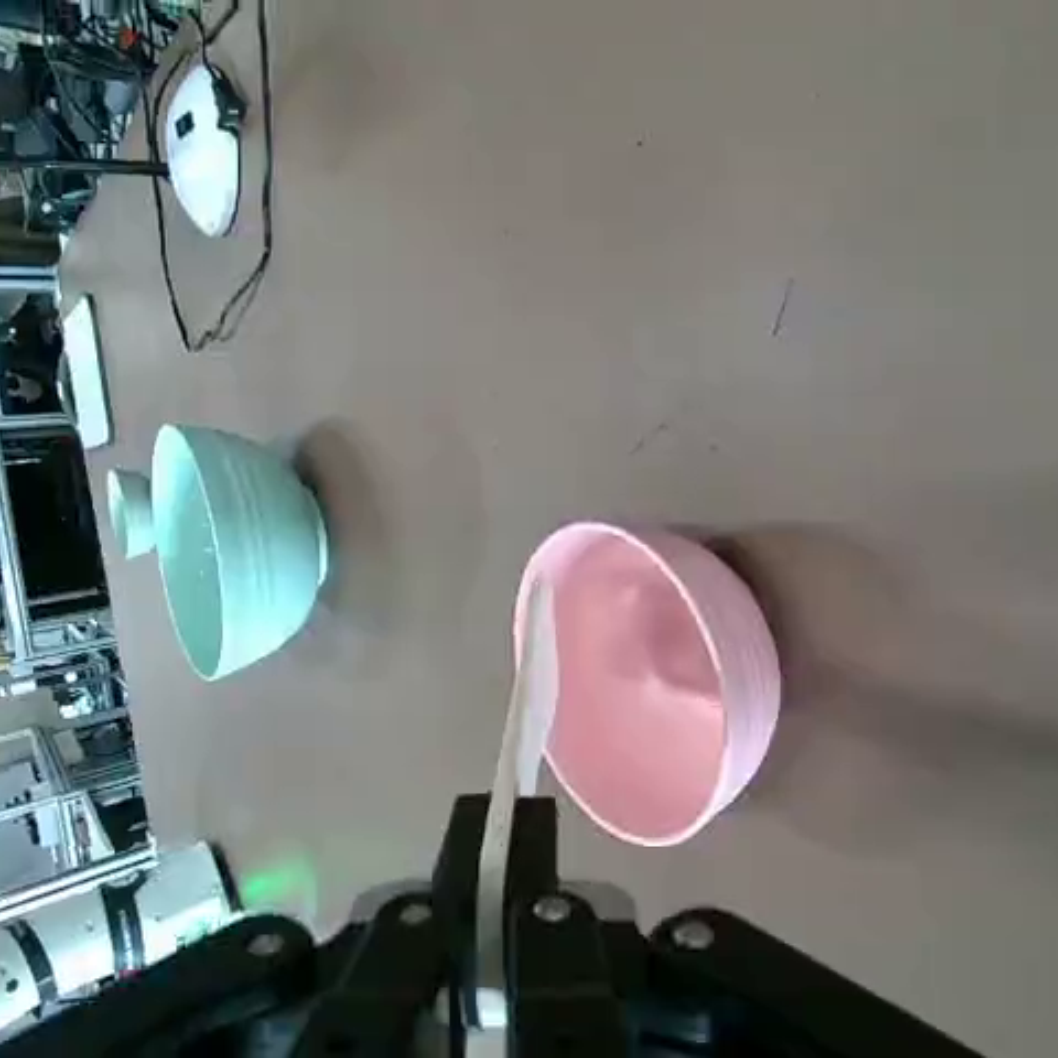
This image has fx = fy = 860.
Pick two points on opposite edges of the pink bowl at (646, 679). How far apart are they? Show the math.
Actual size ≈ 11.4 cm
Edge pixels: (648, 532), (648, 845)
Apparent size = 845 − 532 = 313 px
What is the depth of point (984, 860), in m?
0.26
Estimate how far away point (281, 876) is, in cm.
94.9
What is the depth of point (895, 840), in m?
0.29
